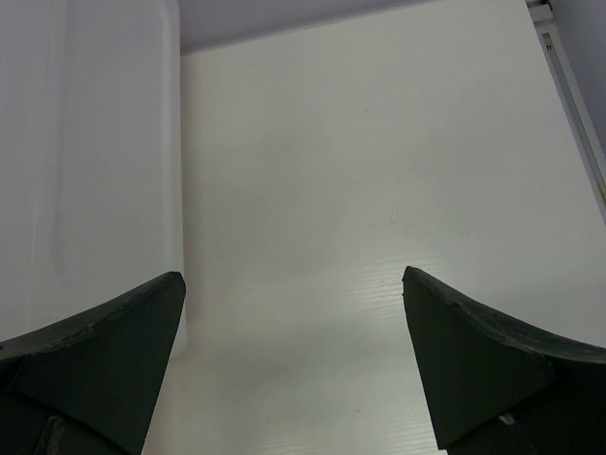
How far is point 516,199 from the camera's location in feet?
1.35

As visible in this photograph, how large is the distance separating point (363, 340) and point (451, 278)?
0.373 ft

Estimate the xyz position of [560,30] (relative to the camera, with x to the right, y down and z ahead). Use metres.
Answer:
(0.315, -0.241, 0.460)

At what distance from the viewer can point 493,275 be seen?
0.40m

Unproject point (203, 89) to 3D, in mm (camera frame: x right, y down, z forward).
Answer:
(-129, -180, 497)

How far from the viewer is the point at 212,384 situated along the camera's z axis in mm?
401

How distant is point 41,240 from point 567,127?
586mm

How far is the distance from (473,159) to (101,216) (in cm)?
41.1

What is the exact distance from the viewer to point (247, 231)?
441mm

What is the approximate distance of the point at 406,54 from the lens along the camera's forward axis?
1.555ft

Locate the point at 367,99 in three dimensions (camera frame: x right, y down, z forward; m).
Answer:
(0.079, -0.156, 0.465)

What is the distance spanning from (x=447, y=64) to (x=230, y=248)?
344 mm

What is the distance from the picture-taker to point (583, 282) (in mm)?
381

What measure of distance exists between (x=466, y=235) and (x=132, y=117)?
1.273ft

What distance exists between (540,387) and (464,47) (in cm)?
50.1

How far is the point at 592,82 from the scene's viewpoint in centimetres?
42.7

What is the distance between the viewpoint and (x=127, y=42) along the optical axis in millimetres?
444

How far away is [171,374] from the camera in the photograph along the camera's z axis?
0.41 metres
